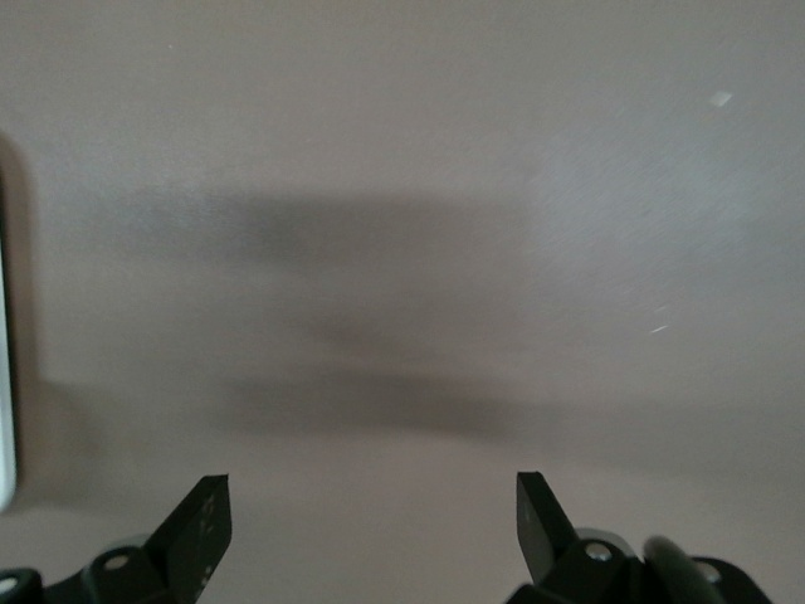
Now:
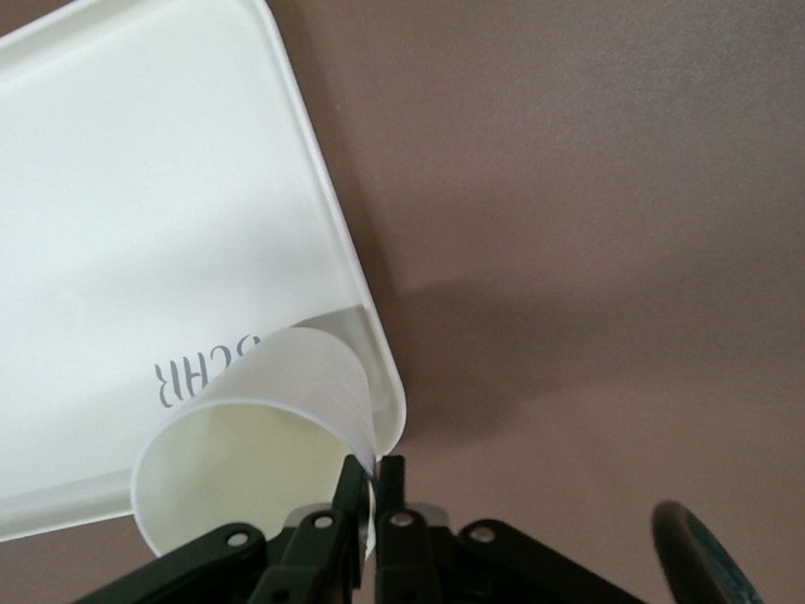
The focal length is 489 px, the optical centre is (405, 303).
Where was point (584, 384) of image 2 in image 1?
[154, 524]
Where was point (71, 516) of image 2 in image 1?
out of view
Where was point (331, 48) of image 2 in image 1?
[42, 217]
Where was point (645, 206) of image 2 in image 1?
[222, 418]
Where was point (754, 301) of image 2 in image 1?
[278, 512]
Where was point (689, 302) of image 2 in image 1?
[236, 496]
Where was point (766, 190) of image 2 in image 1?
[299, 441]
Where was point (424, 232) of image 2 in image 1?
[72, 370]
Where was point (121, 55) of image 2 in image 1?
out of view
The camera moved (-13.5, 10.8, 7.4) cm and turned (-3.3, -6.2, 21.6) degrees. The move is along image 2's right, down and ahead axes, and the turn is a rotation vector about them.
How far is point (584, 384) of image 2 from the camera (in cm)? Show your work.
Match in image 1: (154, 524)
Lens distortion: small
Corrected for the turn = (154, 524) rotated by (3.3, 6.2, -21.6) degrees = (308, 546)
Shift in x = 308 − 584 = -276 px
Pixels from centre = 308 − 405 = -97 px
Depth = (focal length × move right − pixels from centre × move ahead) ÷ shift = (489 × (-13.5) − (-97) × 7.4) ÷ (-276) = (-6601.5 − (-717.8)) ÷ (-276) = -5883.7 ÷ (-276) = 21.3 cm
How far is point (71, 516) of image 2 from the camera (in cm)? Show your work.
Match in image 1: out of view, so can't triangulate
Depth by eye ≈ 27.0 cm
